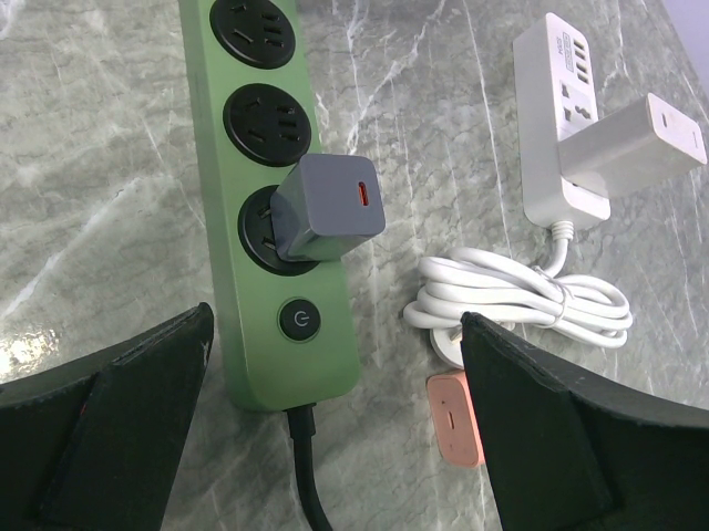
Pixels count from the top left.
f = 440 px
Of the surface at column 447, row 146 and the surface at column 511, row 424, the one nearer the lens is the surface at column 511, row 424.
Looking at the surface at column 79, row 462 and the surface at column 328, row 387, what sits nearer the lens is the surface at column 79, row 462.
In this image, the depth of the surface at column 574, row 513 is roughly 7.5 cm.
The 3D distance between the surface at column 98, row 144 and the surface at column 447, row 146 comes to 19.0 cm.
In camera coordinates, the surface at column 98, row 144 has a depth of 17.0 cm.
